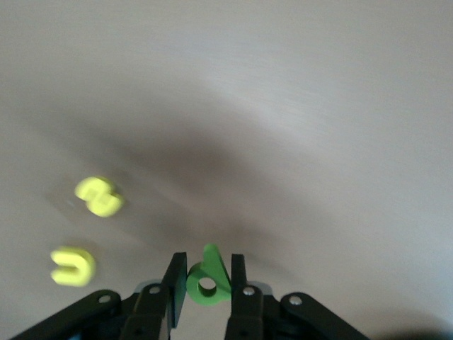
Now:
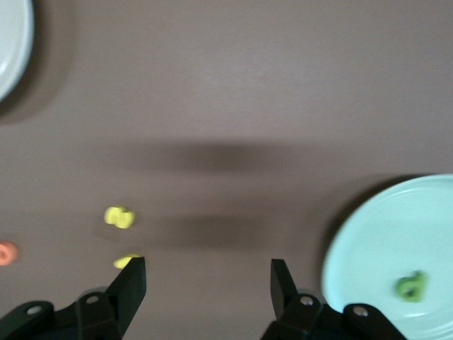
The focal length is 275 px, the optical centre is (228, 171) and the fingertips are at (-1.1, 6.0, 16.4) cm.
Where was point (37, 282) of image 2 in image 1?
out of view
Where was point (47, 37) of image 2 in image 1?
out of view
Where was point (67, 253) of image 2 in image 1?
out of view
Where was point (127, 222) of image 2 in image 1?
[107, 210]
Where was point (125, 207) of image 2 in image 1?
[114, 187]
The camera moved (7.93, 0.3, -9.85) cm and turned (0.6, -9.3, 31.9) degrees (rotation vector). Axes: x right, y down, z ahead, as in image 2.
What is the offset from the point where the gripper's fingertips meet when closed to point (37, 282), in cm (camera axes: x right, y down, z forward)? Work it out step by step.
Same point in image 1: out of view, so can't triangulate
Depth ≈ 30.6 cm
Right of the camera ≈ -21.5 cm
Down from the camera ≈ 12.6 cm
From the fingertips = (right, down, depth) - fingertips = (-21.5, 12.6, 30.6) - (-1.1, 6.0, 16.4) = (-20.4, 6.6, 14.2) cm
Between the fingers? no
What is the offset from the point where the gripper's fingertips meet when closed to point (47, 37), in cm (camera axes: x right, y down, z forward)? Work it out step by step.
Same point in image 1: out of view, so can't triangulate
Depth ≈ 25.5 cm
Right of the camera ≈ -17.0 cm
Down from the camera ≈ -12.5 cm
From the fingertips = (right, down, depth) - fingertips = (-17.0, -12.5, 25.5) - (-1.1, 6.0, 16.4) = (-15.9, -18.5, 9.1) cm
Between the fingers? no
